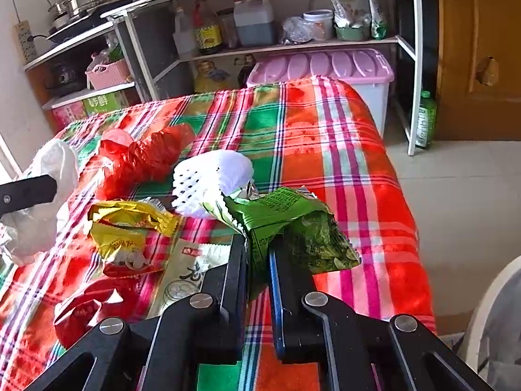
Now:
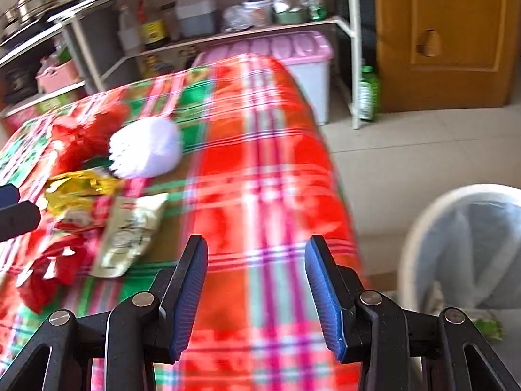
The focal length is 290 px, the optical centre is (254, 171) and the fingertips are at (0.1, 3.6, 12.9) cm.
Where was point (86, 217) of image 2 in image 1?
[139, 259]
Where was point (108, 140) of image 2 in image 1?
[170, 170]
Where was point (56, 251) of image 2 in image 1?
[102, 293]
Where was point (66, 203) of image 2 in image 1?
[116, 242]
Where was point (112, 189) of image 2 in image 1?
[170, 227]
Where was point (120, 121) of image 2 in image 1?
[181, 144]
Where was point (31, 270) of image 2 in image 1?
[71, 310]
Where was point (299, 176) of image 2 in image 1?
[386, 238]
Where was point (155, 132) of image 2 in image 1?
[227, 170]
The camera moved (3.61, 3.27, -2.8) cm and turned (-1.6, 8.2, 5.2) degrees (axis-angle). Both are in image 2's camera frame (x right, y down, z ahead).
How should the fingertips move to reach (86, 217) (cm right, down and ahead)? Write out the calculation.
Match in image 1: (139, 259)
Lens distortion: large, but it has little effect on this depth
Corrected for the turn = (139, 259) rotated by (1.6, -8.2, -5.2) degrees = (98, 269)
Shift in y = 269 - 217 = 52 px
Pixels from centre = 269 - 171 = 98 px
Depth = (focal length * move down - pixels from centre * move ahead) / shift = (290 * 3.27 - 98 * (-2.8)) / 52 = (948.3 - (-274.4)) / 52 = 1222.7 / 52 = 23.5 cm
Right of the camera: about -15.6 cm
Down from the camera: about 4.3 cm
From the fingertips = (right, down, depth) - fingertips = (-15.6, 4.3, 23.5) - (0.1, 3.6, 12.9) = (-15.7, 0.7, 10.6) cm
Between the fingers? no
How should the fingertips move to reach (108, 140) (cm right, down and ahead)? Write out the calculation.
Match in image 1: (170, 170)
Lens distortion: too large to triangulate
Depth by eye: about 31.2 cm
Right of the camera: about -17.3 cm
Down from the camera: about -3.7 cm
From the fingertips = (right, down, depth) - fingertips = (-17.3, -3.7, 31.2) - (0.1, 3.6, 12.9) = (-17.4, -7.3, 18.3) cm
Between the fingers? no
